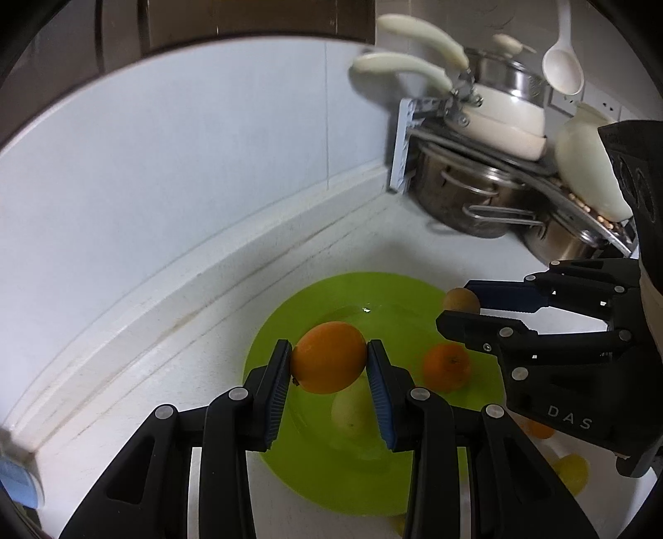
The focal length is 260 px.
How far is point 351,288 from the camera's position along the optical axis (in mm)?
253

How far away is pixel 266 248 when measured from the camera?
0.286 metres

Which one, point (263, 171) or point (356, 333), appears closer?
point (356, 333)

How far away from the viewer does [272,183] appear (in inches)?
10.26

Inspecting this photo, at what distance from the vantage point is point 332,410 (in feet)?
0.514

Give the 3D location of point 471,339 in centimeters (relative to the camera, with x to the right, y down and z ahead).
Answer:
(7.1, 2.9, 11.0)

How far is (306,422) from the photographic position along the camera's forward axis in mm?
176

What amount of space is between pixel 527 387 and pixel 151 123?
0.880ft

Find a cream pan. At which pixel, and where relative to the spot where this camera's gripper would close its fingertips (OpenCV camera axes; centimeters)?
[506,120], offset (22.9, -24.0, 8.8)

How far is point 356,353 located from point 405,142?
34.0 cm

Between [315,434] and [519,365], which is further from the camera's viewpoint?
[315,434]

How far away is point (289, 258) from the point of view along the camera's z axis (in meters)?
0.308

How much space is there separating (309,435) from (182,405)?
12.0cm

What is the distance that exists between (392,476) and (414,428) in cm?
12.4

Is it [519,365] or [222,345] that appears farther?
[222,345]

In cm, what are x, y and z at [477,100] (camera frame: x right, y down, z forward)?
(19.6, -23.7, 23.0)

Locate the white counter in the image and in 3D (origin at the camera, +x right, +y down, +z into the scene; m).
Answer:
(174, 290), at (-0.151, 0.010, 0.218)

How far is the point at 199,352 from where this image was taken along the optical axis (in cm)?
22.2

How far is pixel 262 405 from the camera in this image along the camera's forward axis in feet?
0.241
